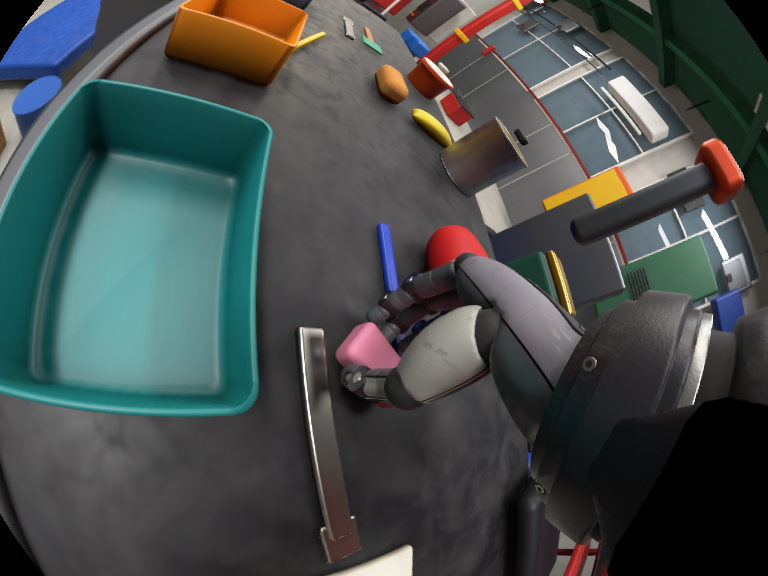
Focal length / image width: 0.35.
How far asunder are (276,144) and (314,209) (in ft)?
0.20

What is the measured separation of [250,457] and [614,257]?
242.3cm

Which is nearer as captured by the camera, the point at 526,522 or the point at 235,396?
the point at 235,396

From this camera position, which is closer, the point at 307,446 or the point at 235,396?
the point at 235,396

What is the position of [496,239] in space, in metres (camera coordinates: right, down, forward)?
(1.085, -0.468, 2.407)

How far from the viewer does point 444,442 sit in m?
0.20

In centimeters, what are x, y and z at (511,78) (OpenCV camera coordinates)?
(297.5, -488.8, 441.6)

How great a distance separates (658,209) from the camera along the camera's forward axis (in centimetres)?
18.0

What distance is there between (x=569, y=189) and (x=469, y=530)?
4320 mm

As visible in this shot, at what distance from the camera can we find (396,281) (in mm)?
202

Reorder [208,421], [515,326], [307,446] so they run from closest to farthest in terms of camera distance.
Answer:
[515,326] → [208,421] → [307,446]

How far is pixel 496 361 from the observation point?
68 millimetres

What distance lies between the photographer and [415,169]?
305 millimetres

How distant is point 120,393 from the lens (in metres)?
0.07

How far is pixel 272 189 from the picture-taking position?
158 millimetres

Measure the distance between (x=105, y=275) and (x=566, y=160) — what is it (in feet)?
17.86

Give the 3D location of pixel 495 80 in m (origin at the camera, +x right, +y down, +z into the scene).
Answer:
(2.698, -5.020, 4.736)

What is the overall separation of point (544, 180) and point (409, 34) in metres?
3.76

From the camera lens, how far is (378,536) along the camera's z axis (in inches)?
4.92

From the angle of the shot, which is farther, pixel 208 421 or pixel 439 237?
pixel 439 237

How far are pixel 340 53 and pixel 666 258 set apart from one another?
4.07m

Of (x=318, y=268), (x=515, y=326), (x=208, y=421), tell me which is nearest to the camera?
(x=515, y=326)

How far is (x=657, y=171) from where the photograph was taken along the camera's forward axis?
243.4 cm
